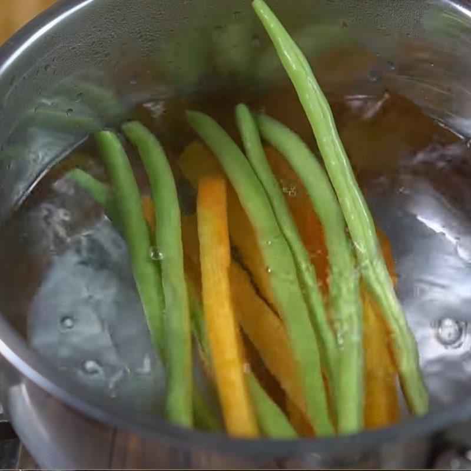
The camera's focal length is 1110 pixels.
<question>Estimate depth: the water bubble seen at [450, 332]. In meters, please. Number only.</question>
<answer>0.361</answer>
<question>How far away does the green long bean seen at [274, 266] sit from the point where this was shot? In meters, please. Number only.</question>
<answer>0.343</answer>
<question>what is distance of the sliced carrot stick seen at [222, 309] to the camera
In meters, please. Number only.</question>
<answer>0.324</answer>
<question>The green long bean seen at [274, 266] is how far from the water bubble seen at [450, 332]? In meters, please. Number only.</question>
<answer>0.065</answer>
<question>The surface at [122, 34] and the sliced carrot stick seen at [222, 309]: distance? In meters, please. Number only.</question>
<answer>0.113</answer>
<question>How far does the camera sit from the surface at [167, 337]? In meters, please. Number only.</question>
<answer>0.326</answer>
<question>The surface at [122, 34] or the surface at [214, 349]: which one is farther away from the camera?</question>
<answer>surface at [122, 34]</answer>
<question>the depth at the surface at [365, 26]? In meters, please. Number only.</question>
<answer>0.394</answer>
